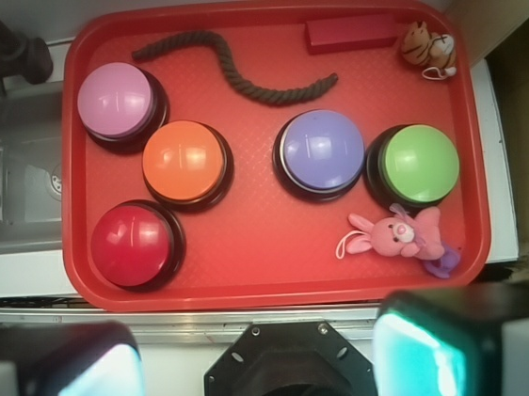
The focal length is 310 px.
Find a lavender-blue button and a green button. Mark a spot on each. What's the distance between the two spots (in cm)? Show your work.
Lavender-blue button: at (324, 149), depth ≈ 27.2 cm
Green button: at (422, 163), depth ≈ 26.8 cm
Gap across the image ≈ 8.7 cm
Depth gap = 27.2 - 26.8 = 0.4 cm
Straight-line distance = √(gap across the image² + depth gap²) = √(8.7² + 0.4²) = 8.7 cm
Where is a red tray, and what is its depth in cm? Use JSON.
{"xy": [258, 282], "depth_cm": 29.2}
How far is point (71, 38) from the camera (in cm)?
31.3
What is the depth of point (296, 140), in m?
0.275
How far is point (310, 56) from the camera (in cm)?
30.8
